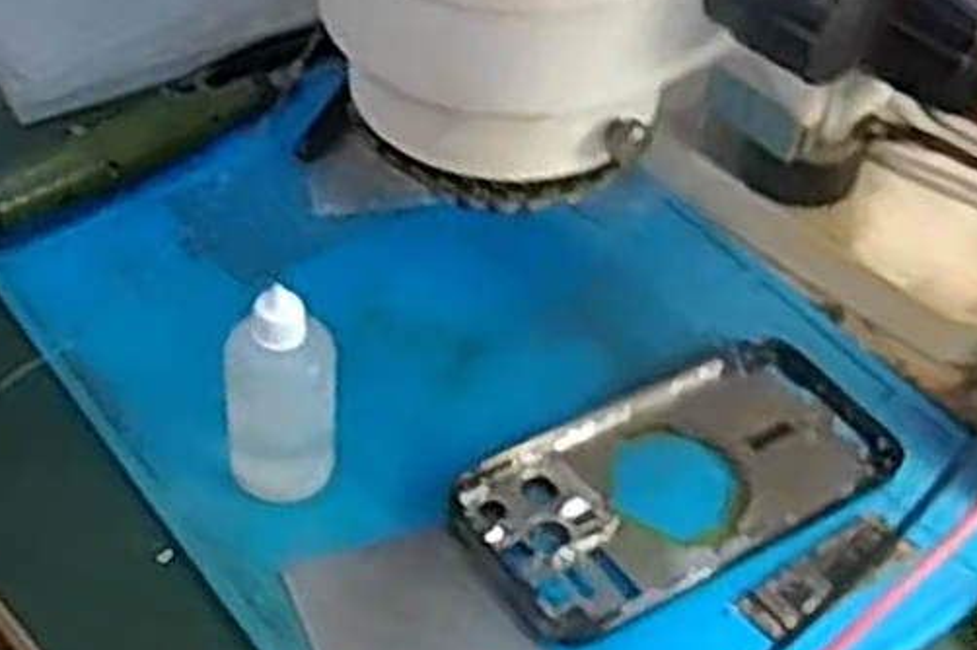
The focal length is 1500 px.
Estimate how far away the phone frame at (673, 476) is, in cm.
50.2
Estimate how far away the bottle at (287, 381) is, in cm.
48.3
